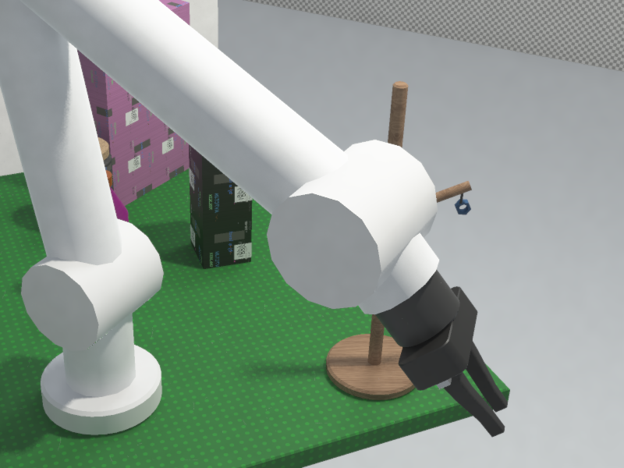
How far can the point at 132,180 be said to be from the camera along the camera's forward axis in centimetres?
161.4

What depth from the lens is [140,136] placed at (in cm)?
159.6

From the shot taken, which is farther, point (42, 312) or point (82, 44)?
point (42, 312)

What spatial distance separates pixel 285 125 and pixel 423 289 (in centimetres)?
18.2

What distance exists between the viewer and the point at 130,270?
112.2cm

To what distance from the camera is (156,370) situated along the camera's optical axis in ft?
4.018

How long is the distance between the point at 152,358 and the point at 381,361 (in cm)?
28.4

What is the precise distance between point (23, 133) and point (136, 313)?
0.406 metres

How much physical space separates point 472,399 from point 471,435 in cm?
169.0

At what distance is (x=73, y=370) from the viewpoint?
116.9 cm

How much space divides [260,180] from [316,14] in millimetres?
4357

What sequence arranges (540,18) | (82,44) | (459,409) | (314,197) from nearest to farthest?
1. (314,197)
2. (82,44)
3. (459,409)
4. (540,18)

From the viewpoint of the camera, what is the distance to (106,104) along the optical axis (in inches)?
59.32

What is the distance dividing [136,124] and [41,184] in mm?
539

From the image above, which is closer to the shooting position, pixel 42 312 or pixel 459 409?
pixel 42 312

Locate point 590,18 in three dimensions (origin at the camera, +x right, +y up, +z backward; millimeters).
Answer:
(1237, 959, -4577)

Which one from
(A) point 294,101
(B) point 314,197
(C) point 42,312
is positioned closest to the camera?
(B) point 314,197

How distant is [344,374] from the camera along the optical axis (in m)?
1.267

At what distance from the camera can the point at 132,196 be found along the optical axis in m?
1.627

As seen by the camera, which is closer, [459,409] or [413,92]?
[459,409]

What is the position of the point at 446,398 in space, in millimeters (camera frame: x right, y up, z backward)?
(164, -201, -1258)

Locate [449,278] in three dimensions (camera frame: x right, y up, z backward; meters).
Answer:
(0.419, -0.136, -3.130)

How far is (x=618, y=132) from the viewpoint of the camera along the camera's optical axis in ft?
13.385
